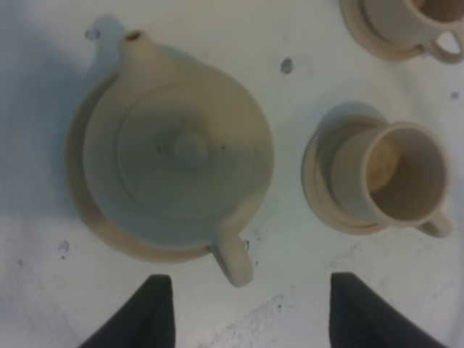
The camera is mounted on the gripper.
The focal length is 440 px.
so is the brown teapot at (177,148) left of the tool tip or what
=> Yep.
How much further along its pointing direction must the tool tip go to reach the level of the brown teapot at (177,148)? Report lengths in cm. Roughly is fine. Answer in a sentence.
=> The forward offset of the brown teapot at (177,148) from the gripper's fingertips along the gripper's pointing direction is 7 cm.
